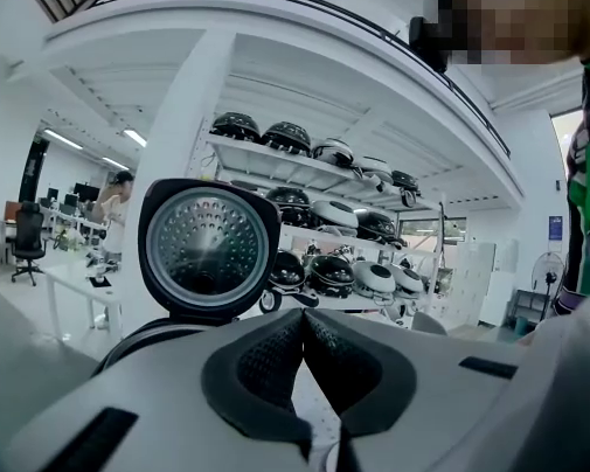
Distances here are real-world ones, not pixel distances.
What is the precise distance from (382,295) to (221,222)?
129.1cm

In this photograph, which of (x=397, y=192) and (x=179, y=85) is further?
(x=397, y=192)

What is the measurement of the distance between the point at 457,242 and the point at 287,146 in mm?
4768

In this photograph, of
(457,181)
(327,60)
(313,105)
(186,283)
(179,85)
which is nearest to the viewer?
(186,283)

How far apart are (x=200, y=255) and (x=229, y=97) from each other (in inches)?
91.80

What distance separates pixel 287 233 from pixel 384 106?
1464 millimetres

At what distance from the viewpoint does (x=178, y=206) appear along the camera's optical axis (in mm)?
287

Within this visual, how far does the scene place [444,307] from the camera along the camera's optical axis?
326.4 centimetres

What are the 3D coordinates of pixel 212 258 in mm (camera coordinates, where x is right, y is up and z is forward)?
(-162, -46, 331)

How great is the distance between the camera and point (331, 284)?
117.5 cm

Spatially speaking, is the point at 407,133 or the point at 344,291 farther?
the point at 407,133

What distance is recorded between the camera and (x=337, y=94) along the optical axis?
1495mm

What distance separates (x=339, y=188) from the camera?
1531 mm

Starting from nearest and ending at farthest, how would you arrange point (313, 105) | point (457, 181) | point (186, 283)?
point (186, 283), point (313, 105), point (457, 181)

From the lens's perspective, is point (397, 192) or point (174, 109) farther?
point (397, 192)

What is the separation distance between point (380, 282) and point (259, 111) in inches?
94.78

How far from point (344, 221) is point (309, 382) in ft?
2.87

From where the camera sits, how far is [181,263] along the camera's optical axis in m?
0.31

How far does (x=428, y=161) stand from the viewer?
2339 millimetres

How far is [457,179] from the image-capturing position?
89.56 inches

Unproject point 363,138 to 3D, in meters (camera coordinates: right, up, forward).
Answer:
(0.860, 1.215, 1.935)

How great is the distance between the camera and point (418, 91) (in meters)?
1.09

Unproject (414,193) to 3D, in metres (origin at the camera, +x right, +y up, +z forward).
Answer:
(0.914, 0.318, 1.177)
